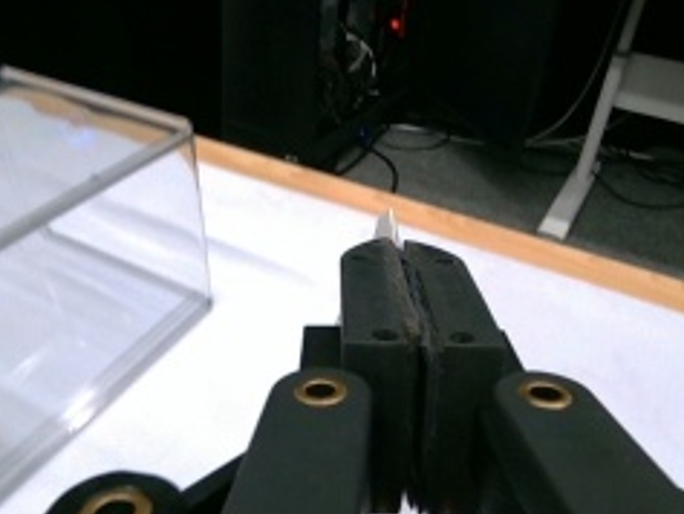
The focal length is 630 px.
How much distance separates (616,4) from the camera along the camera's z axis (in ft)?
5.401

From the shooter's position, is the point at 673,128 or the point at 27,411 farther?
the point at 673,128

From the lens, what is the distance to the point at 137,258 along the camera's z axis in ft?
0.956

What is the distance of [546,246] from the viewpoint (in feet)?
1.459

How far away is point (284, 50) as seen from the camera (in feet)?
4.935

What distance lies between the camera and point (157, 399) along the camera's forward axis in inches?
11.97

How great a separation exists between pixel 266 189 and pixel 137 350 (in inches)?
7.30

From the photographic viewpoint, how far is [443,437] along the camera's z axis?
0.080 m

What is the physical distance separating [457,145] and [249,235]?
166.3cm

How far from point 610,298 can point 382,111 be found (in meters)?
1.633

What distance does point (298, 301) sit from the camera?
367 mm

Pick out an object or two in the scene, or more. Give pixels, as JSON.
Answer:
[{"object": "small white tag", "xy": [388, 229]}]

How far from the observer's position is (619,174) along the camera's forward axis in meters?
1.881

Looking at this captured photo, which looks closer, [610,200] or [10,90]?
[10,90]

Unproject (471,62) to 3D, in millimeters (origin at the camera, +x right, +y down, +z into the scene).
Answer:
(361, -541, 1756)

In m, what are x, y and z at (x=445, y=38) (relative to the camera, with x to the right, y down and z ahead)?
(0.302, -0.633, 1.838)

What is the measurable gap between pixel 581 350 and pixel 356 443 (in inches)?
12.21

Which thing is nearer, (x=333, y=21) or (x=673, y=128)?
(x=333, y=21)
